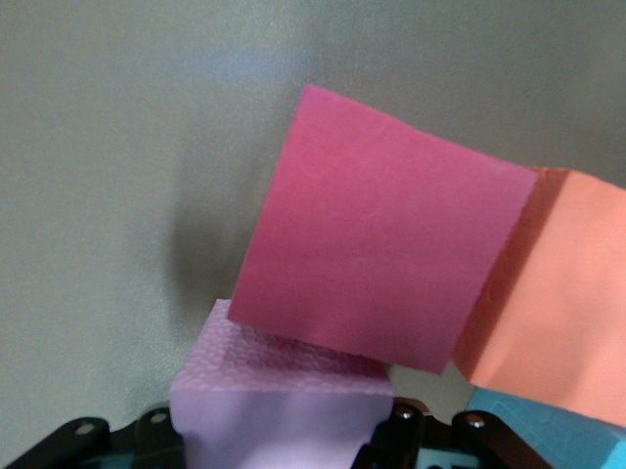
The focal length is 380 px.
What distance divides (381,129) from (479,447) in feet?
0.271

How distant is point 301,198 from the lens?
3.33 inches

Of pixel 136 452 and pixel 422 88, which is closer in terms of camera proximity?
pixel 136 452

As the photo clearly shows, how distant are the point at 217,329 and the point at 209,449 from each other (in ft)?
0.122

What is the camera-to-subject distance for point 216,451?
0.335 feet

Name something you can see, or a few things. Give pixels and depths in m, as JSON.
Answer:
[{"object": "pale purple block", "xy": [285, 405], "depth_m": 0.100}, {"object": "orange block", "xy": [558, 303], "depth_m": 0.100}, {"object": "magenta block", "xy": [377, 231], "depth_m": 0.088}]

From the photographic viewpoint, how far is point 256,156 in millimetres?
144

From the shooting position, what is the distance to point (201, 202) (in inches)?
5.78

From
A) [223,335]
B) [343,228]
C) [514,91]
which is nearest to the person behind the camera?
[343,228]

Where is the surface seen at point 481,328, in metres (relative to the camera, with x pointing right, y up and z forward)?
(0.047, -0.026, 0.107)

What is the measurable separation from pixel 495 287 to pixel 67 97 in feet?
0.514

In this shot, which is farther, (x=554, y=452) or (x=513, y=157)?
(x=513, y=157)

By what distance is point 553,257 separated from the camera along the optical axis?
0.097 m

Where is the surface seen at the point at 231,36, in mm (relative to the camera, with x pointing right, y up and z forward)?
(-30, 71, 133)

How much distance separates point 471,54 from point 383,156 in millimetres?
87

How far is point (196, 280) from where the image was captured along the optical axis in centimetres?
15.4

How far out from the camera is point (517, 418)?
0.476 feet

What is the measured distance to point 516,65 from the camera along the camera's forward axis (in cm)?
14.2
